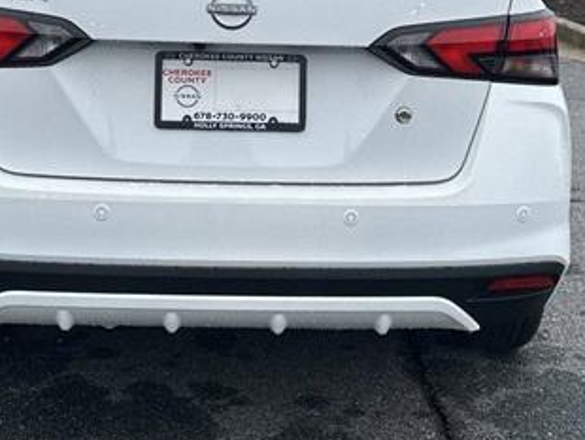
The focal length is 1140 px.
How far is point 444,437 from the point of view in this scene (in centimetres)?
320

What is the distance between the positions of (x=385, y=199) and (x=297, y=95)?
33 centimetres

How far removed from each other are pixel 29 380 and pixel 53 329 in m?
0.38

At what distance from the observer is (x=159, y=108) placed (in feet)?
8.94

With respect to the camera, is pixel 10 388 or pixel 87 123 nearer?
pixel 87 123

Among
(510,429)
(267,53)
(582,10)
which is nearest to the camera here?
(267,53)

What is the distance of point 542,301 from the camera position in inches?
120

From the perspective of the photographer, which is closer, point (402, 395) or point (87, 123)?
point (87, 123)

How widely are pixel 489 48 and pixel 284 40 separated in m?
0.52

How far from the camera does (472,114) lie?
2825mm

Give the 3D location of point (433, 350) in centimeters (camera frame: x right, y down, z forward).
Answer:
(46, 43, 381)

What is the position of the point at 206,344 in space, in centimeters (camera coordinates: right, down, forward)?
(-28, 41, 378)

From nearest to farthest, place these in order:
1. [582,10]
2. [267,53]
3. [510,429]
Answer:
[267,53] < [510,429] < [582,10]

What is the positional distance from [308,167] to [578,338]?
62.4 inches

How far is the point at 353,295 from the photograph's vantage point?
2773 mm

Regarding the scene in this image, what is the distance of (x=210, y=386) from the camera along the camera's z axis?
3.47m

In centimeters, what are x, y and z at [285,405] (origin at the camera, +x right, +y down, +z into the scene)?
(-2, 54, 337)

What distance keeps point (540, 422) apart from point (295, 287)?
98 centimetres

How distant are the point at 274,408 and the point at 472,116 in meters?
1.08

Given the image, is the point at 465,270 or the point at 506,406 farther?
the point at 506,406

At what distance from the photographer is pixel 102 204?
106 inches

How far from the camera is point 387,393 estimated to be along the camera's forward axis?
11.4 feet

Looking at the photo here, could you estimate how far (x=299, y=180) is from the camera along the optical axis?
109 inches
